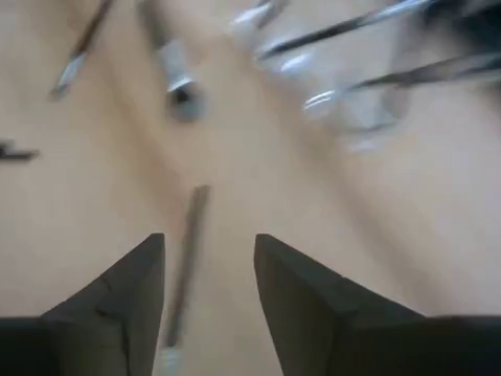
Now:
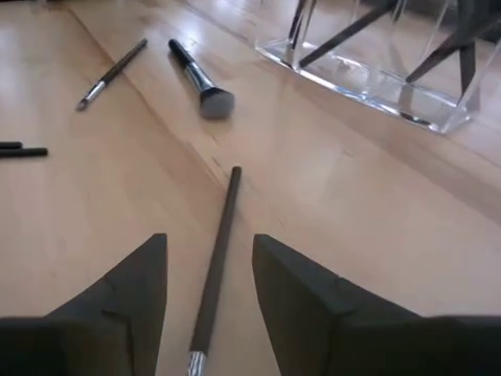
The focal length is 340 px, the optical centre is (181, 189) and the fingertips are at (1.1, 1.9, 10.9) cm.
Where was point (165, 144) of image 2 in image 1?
[142, 146]
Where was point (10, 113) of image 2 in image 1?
out of view
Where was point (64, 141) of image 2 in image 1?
[47, 138]
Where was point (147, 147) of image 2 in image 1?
[125, 150]
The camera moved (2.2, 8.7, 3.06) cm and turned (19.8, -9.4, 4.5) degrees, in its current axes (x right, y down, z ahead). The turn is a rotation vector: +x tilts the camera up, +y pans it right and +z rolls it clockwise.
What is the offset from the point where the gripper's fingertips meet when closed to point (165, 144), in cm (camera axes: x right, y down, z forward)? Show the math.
In image 1: (142, 146)
Lens distortion: small
With the camera's turn undone = (142, 146) rotated by (-19.8, 9.4, -4.5) degrees = (200, 266)
Parallax in y = 266 - 144 = 122 px
Pixels from centre = 266 - 189 = 77 px
Depth = (focal length * move down - pixels from centre * move ahead) / parallax = (340 * 8.7 - 77 * 3.06) / 122 = (2958 - 235.62) / 122 = 2722.38 / 122 = 22.3 cm
Right of the camera = (x - centre x) * depth / focal length = (165 - 181) * 22.3 / 340 = -1.0 cm
Down from the camera = (y - centre y) * depth / focal length = (144 - 189) * 22.3 / 340 = -3.0 cm
From the fingertips = (right, down, depth) - fingertips = (-1.0, -3.0, 22.3) - (1.1, 1.9, 10.9) = (-2.1, -4.9, 11.4) cm
Between the fingers? no
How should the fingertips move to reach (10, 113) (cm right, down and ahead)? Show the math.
In image 1: out of view, so can't triangulate
Depth by eye: about 24.6 cm
Right of the camera: about -12.5 cm
Down from the camera: about -5.6 cm
From the fingertips = (right, down, depth) - fingertips = (-12.5, -5.6, 24.6) - (1.1, 1.9, 10.9) = (-13.6, -7.5, 13.7) cm
Between the fingers? no
